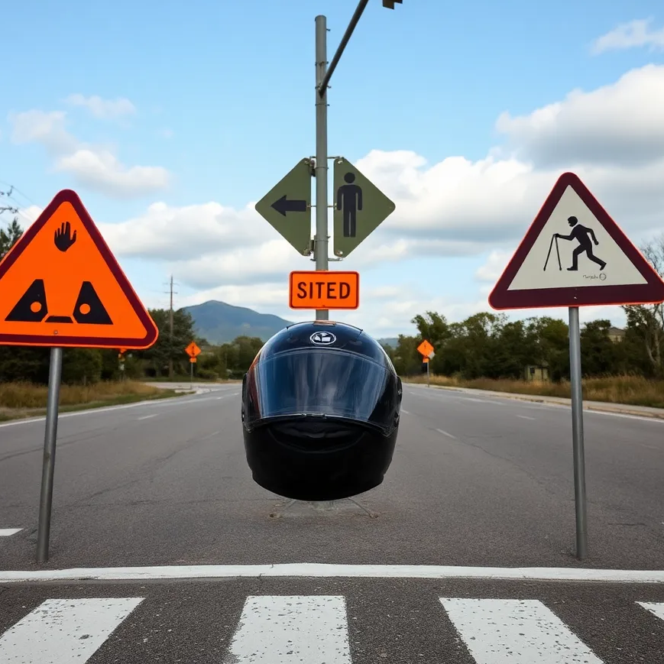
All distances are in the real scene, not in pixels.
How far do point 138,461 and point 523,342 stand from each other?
69498mm

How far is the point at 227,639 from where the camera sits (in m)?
3.66

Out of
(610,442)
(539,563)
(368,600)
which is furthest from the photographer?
(610,442)

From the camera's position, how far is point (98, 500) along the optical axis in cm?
757

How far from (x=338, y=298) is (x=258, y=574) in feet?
6.57

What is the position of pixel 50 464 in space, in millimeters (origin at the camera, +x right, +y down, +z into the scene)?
(-1900, 898, 5056)

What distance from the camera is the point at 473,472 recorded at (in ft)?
32.4

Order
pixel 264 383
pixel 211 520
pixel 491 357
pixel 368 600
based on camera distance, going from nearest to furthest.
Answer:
pixel 264 383
pixel 368 600
pixel 211 520
pixel 491 357

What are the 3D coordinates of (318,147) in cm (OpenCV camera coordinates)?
(-12, -163, 656)

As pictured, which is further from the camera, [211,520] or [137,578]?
[211,520]

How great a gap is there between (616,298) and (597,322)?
69.3 m

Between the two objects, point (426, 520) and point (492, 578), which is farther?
point (426, 520)

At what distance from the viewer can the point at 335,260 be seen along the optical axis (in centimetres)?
723

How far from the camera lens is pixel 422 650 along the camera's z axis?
354 cm

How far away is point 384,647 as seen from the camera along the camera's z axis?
357 cm

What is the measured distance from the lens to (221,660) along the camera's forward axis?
11.2 feet

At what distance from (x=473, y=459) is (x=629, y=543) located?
18.1ft

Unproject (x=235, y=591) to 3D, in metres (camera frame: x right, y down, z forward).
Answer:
(-0.57, 1.53, 4.45)

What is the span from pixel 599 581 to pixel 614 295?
1.80 metres

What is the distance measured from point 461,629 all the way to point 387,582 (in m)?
0.89

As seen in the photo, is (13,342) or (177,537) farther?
(177,537)

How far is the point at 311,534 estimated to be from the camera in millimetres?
6016

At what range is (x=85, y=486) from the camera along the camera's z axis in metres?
8.56
